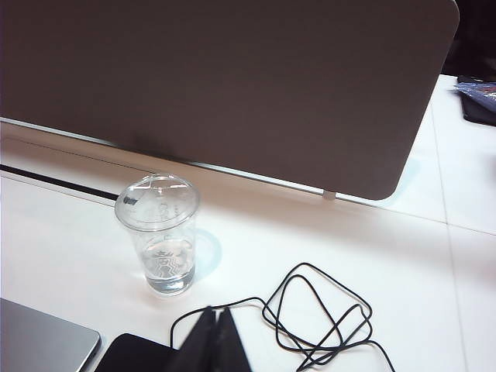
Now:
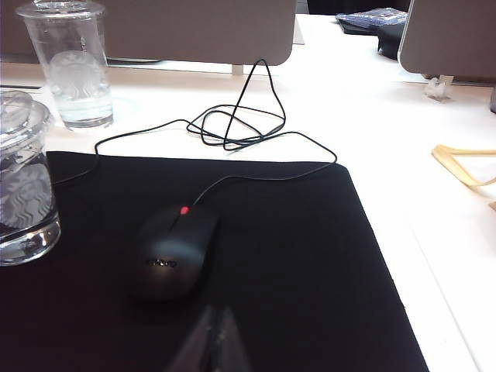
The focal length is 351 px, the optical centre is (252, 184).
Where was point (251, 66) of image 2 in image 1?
[345, 194]
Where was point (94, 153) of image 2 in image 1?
[169, 343]
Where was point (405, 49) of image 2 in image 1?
out of view
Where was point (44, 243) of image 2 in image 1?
out of view
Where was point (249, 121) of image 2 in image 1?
[330, 305]
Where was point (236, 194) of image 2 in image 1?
out of view
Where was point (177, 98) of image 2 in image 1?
[260, 242]
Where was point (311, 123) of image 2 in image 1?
[402, 322]
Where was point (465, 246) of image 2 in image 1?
out of view
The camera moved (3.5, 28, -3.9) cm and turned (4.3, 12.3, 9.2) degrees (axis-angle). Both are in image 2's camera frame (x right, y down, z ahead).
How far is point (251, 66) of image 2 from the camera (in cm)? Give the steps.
In image 1: (345, 194)
Lens distortion: small
Corrected for the turn = (345, 194) rotated by (-4.3, -12.3, -9.2) degrees = (271, 211)
Parallax in y = 211 - 66 = 145 px
Pixels from centre = 211 - 184 = 27 px
Depth = (focal length · move down - pixels from centre · move ahead) / parallax = (351 · 28 - 27 · (-3.9)) / 145 = (9828 - (-105.3)) / 145 = 9933.3 / 145 = 68.5 cm
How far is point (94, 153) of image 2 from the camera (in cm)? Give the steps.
In image 1: (169, 343)
Lens distortion: small
Corrected for the turn = (169, 343) rotated by (-4.3, -12.3, -9.2) degrees = (112, 408)
Parallax in y = 408 - 153 = 255 px
Pixels from centre = 408 - 184 = 224 px
Depth = (focal length · move down - pixels from centre · move ahead) / parallax = (351 · 28 - 224 · (-3.9)) / 255 = (9828 - (-873.6)) / 255 = 10701.6 / 255 = 42.0 cm
